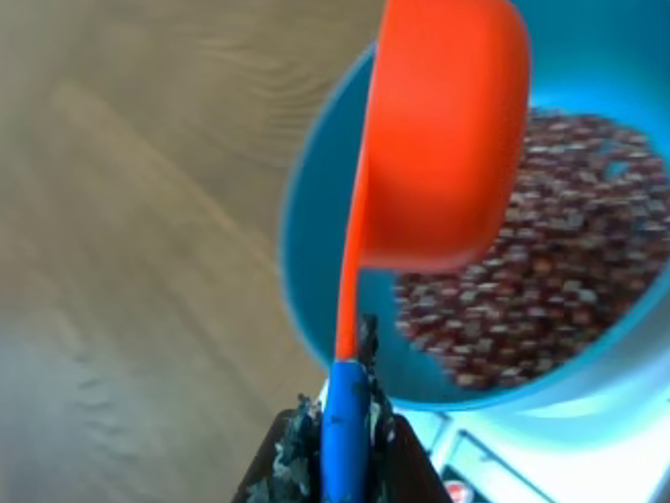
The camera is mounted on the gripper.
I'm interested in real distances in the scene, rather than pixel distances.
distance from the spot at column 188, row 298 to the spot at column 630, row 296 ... 33.3 cm
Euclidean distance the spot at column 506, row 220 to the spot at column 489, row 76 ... 14.0 cm
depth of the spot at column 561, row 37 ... 25.4 cm
